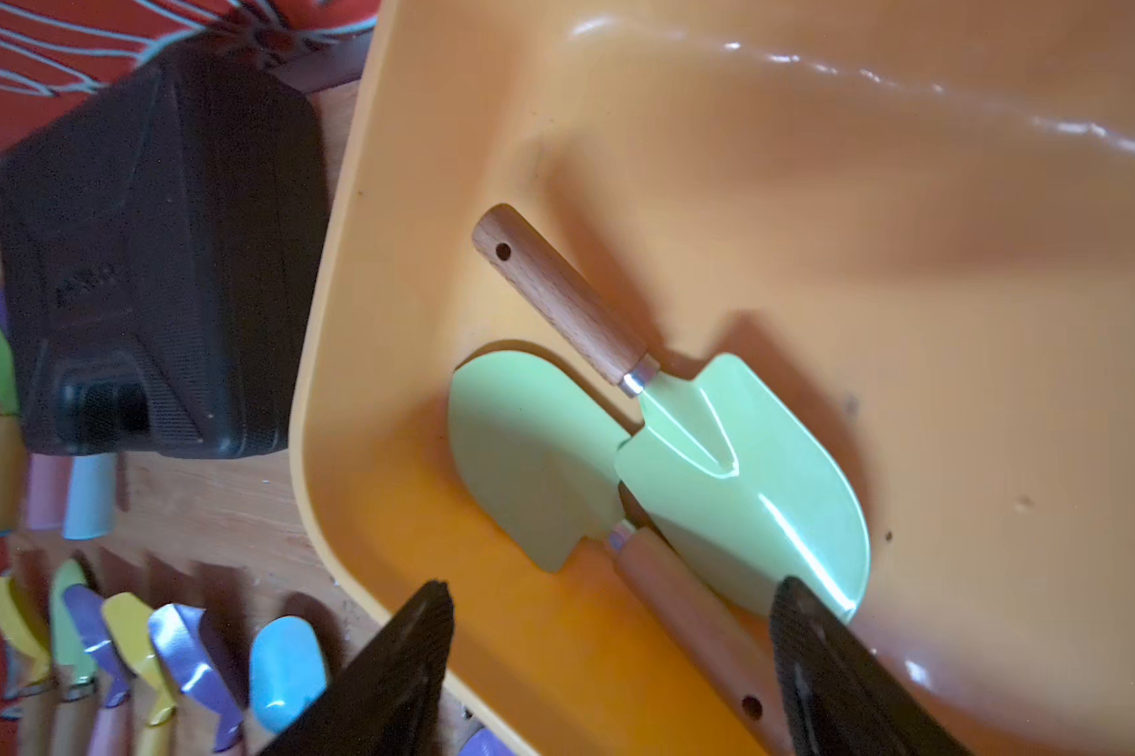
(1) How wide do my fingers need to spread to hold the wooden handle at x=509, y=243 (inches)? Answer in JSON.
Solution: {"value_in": 0.8}
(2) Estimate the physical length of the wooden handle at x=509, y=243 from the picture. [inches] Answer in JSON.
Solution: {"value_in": 3.1}
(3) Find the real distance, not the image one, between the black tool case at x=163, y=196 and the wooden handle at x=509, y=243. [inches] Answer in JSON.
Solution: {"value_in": 7.3}
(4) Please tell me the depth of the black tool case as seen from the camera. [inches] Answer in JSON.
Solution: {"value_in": 8.4}
